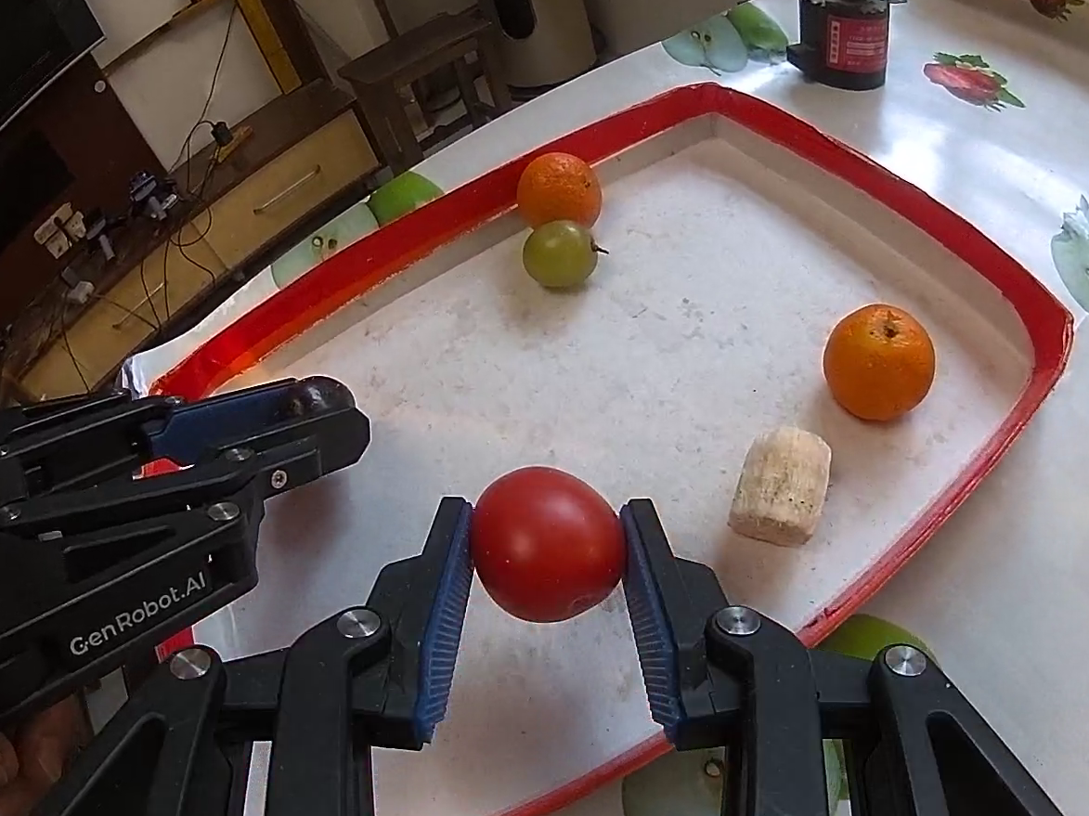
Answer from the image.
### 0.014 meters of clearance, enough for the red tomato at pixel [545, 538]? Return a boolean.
False

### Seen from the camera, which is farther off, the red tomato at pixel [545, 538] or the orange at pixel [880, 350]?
The orange

